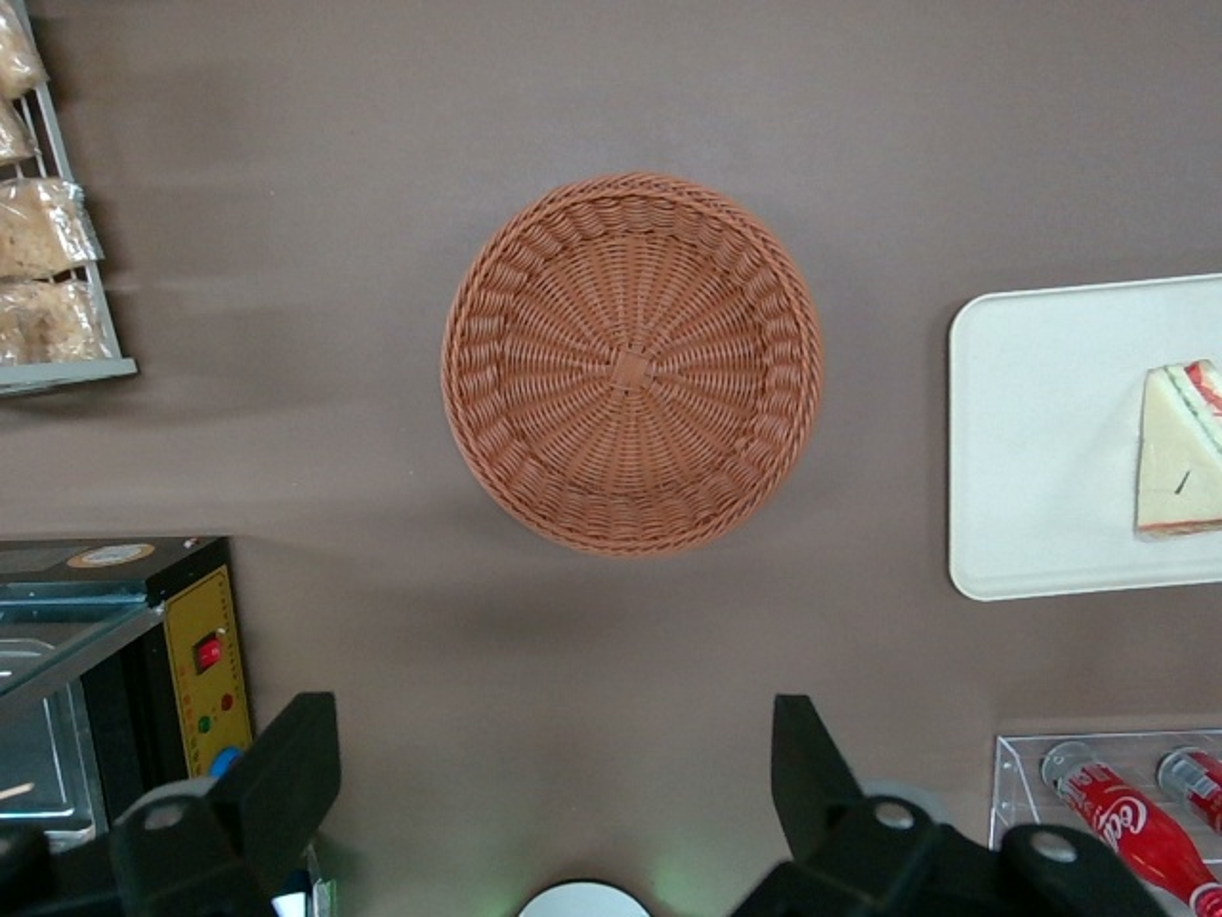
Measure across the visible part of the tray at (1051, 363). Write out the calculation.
True span ~ 26.5 cm
Opposite edges: (1085, 287), (1085, 591)
Span in pixels = 591 - 287 = 304 px
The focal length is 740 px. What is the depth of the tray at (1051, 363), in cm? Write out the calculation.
Depth = focal length * true span / span in pixels = 740 * 26.5 / 304 = 64.5 cm
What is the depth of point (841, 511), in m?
0.647
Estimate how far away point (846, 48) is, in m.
0.575
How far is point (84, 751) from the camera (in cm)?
54.8
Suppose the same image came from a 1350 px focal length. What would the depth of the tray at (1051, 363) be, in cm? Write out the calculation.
Depth = focal length * true span / span in pixels = 1350 * 26.5 / 304 = 117.7 cm
